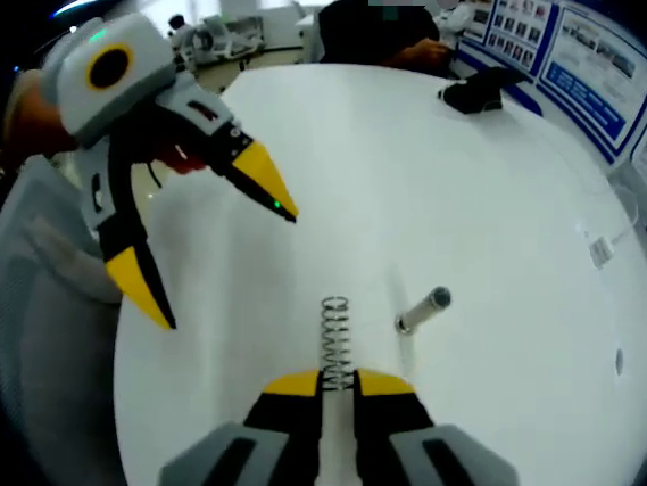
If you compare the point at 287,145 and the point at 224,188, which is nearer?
the point at 224,188

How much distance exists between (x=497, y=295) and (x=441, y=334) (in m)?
0.067

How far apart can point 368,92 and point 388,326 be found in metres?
0.370

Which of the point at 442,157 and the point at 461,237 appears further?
the point at 442,157

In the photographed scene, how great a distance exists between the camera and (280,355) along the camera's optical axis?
0.461 feet

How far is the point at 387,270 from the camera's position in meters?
0.173

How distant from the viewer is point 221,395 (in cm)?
12.4

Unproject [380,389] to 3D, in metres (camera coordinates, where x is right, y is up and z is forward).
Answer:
(0.020, -0.054, 0.075)

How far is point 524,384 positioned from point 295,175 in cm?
28.2

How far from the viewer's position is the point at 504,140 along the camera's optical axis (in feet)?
0.983

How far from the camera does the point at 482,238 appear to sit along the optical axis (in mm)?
189

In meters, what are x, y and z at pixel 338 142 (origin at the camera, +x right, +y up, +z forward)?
(0.015, 0.114, 0.256)

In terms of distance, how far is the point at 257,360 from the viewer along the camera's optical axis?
0.139 m

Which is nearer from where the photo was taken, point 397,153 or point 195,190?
point 195,190

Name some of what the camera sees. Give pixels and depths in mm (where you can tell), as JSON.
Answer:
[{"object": "pin", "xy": [423, 309], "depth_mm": 110}, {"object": "spring", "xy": [333, 338], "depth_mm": 146}, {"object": "person", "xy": [381, 27]}]

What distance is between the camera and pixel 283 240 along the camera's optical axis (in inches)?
7.34

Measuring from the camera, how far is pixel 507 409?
10.7cm

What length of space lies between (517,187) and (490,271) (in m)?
0.162
